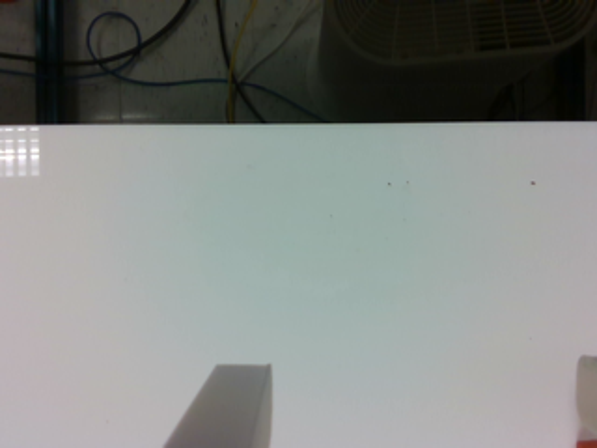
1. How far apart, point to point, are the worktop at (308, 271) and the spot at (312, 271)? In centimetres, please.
about 0.2cm
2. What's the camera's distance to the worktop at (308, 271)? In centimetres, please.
about 32.0cm
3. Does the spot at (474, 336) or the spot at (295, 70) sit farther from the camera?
the spot at (295, 70)
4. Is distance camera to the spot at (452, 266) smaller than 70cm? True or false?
true
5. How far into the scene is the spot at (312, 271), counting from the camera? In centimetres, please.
about 32.0cm
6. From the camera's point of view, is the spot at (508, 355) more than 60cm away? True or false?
false
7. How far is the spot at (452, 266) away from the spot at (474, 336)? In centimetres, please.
about 4.1cm
